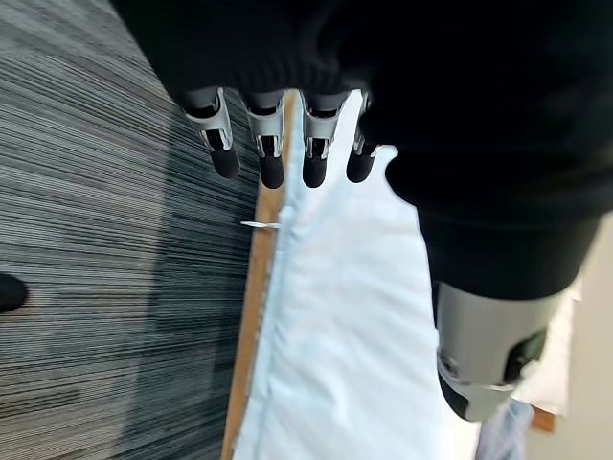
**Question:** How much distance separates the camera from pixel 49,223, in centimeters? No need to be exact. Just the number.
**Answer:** 55

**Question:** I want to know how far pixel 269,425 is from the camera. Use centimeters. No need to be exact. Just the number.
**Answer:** 40

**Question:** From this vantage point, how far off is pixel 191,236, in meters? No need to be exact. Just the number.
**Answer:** 0.74

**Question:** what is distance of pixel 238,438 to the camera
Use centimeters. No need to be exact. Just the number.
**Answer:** 45

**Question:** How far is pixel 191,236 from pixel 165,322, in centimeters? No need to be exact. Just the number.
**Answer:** 21

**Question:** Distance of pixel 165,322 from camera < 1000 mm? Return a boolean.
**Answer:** True

